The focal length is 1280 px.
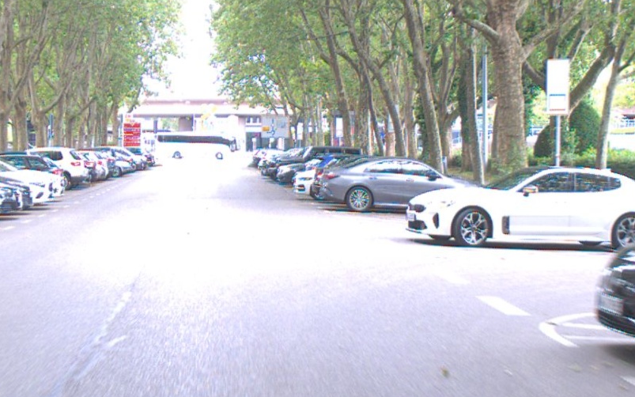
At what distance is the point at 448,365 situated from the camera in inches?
371

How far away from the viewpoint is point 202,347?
32.7ft

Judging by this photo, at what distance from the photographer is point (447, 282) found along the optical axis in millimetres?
15454

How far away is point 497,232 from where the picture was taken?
22.2 meters

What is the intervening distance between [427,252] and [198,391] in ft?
40.4

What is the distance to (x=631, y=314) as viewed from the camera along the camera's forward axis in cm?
976

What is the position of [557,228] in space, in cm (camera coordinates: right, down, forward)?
(417, 50, 2246)

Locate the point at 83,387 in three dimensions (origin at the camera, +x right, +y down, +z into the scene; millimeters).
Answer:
(-1523, 1171, 8289)

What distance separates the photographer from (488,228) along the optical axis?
72.8ft

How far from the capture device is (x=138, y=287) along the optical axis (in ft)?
46.8

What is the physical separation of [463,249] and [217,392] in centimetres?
1373

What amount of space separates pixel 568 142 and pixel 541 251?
3481 cm

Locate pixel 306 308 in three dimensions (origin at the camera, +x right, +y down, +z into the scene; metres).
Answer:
(-0.11, 1.03, 12.62)

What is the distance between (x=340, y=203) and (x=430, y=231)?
450 inches

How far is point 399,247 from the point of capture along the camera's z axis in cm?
2102

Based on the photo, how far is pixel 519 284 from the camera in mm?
15758
